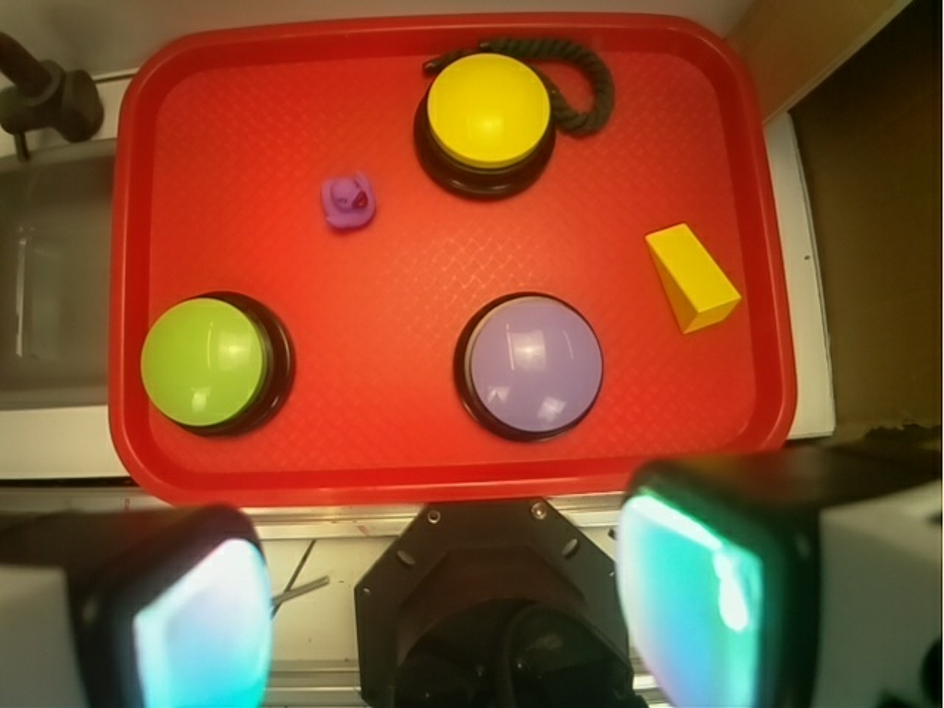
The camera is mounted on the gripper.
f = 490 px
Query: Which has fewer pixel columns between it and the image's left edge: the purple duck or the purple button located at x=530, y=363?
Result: the purple duck
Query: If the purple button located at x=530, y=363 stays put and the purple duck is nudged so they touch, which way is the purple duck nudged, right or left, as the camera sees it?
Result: right
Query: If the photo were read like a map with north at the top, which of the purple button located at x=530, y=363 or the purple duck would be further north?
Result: the purple duck
